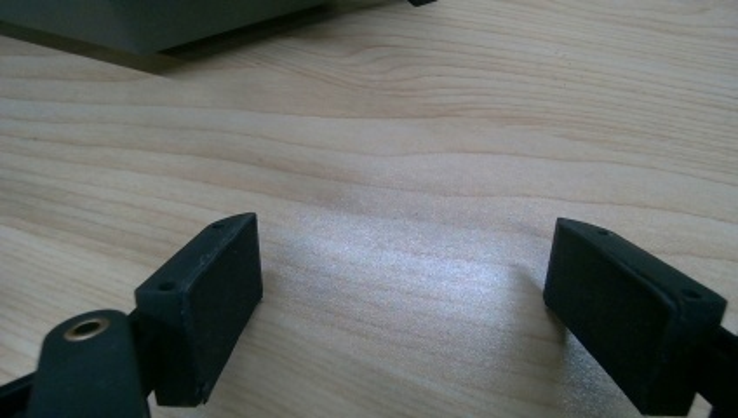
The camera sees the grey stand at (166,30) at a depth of 10.4 centimeters.
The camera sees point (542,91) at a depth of 11.8 centimeters.
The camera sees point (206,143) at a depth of 10.7 centimeters.
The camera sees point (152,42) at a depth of 10.5 centimeters.
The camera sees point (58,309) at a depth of 8.4 centimeters.
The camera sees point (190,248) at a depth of 6.4 centimeters.
